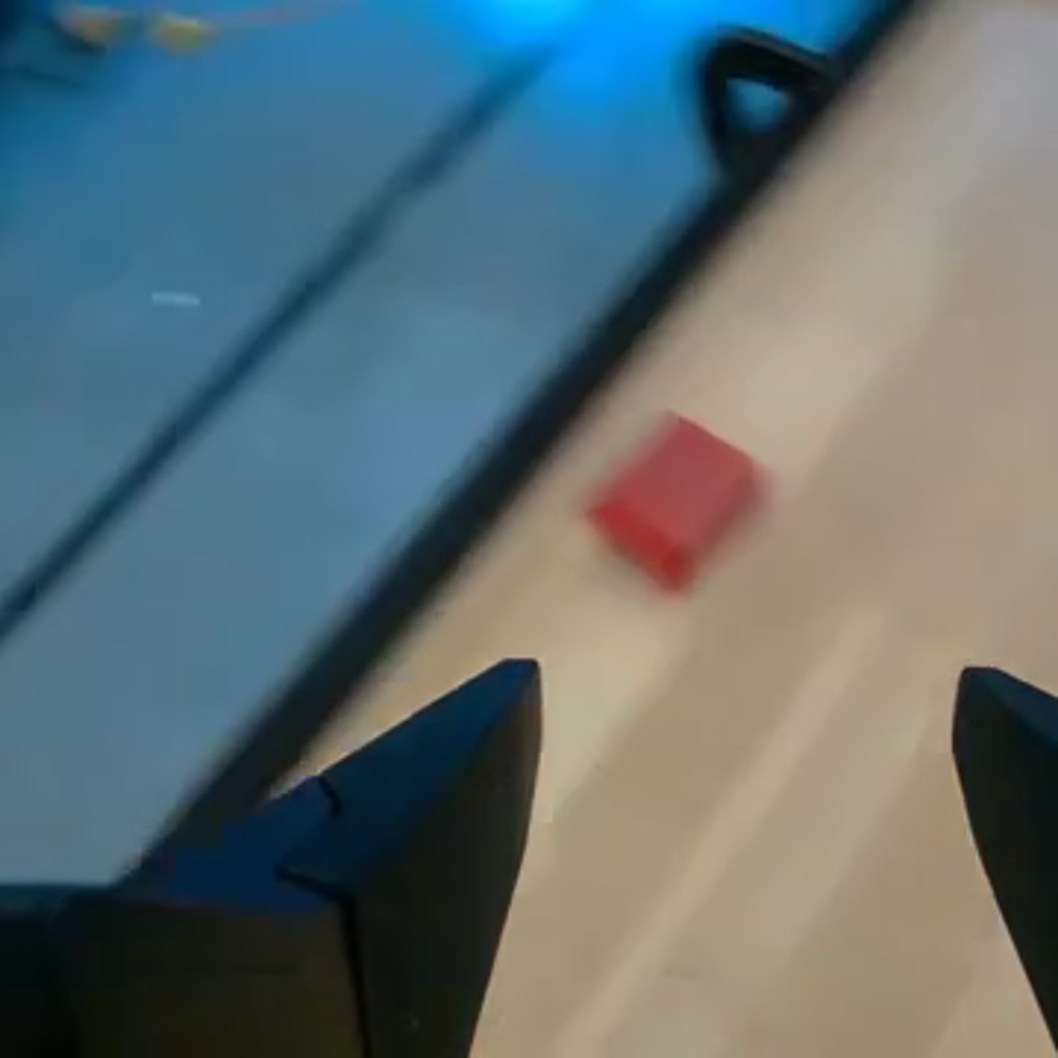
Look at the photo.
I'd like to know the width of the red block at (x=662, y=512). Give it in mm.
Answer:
about 57 millimetres
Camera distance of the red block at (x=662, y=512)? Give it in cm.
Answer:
about 36 centimetres
